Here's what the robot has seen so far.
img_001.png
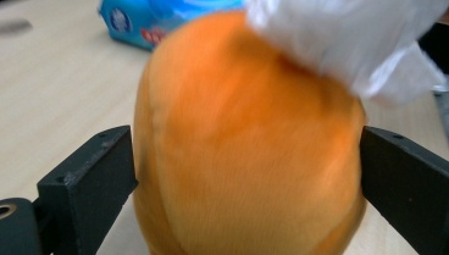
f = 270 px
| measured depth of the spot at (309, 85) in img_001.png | 3.8 inches |
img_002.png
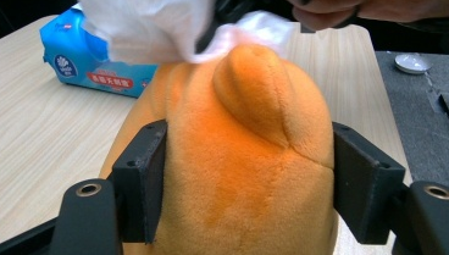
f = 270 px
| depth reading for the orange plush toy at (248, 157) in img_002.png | 3.2 inches |
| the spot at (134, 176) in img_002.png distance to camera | 2.6 inches |
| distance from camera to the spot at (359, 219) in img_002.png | 2.9 inches |
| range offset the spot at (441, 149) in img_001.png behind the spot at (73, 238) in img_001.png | 6.3 inches |
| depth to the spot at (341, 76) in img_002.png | 11.9 inches |
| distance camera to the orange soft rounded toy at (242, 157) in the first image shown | 3.2 inches |
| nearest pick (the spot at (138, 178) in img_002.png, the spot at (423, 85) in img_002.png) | the spot at (138, 178) in img_002.png |
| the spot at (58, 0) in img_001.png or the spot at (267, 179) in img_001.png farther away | the spot at (58, 0) in img_001.png |
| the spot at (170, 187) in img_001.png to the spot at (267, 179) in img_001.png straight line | 1.1 inches |
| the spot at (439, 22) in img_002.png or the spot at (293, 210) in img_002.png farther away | the spot at (439, 22) in img_002.png |
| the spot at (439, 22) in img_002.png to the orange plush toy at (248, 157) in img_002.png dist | 8.3 inches |
